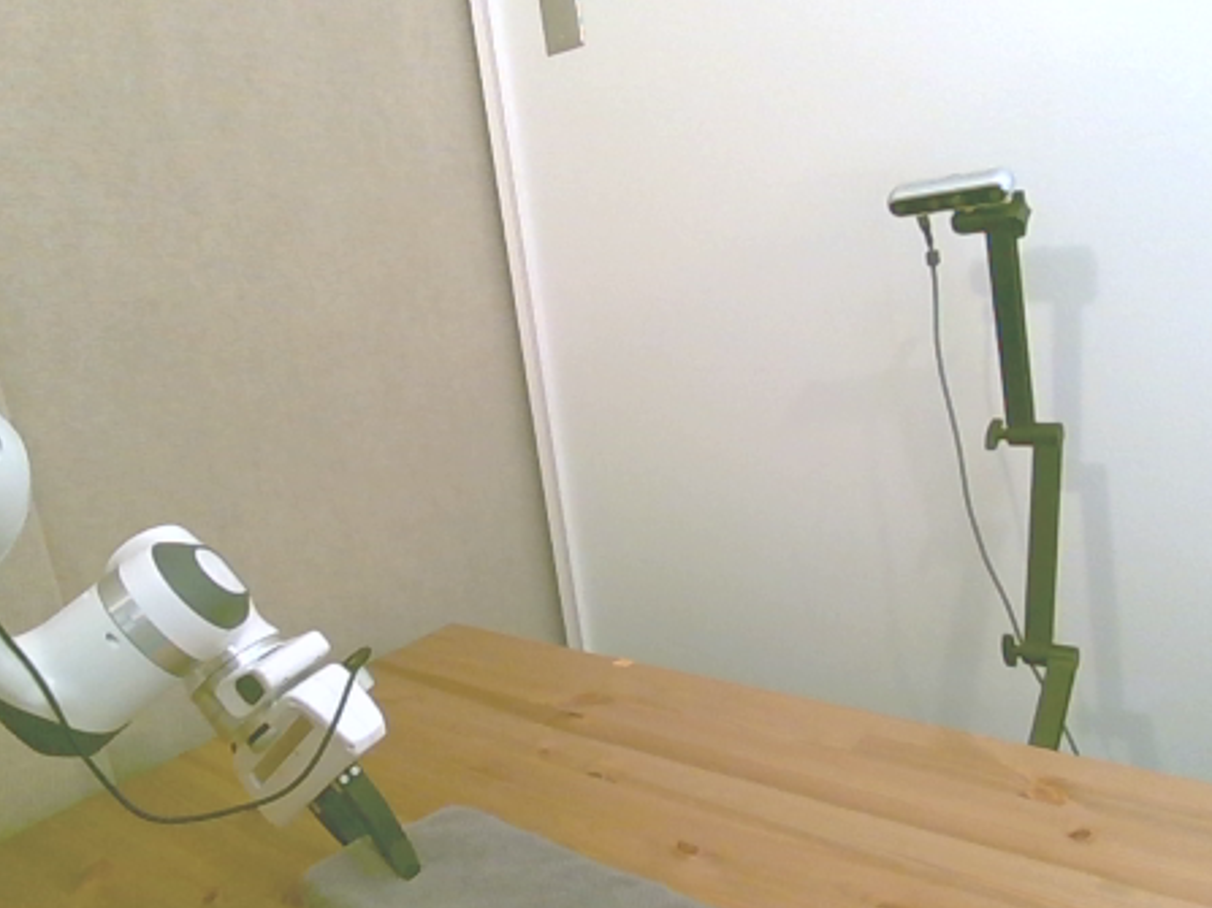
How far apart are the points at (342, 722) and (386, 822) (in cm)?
10.6
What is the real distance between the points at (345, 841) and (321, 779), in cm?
6.9
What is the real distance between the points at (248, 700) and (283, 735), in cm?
4.9
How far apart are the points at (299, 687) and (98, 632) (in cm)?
14.5
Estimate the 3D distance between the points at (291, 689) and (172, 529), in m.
0.181
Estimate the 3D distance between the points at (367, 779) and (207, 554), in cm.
21.8
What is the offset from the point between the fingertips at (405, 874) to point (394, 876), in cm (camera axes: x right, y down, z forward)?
-1.1, 0.6, 1.0
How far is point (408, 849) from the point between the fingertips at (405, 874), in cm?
2.8
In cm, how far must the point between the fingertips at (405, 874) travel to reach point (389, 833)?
4.4
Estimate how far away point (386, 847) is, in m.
0.852
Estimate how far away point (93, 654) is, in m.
0.758
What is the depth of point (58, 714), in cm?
75.3
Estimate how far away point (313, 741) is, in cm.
83.6
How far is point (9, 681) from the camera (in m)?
0.716
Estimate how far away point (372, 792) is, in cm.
86.1
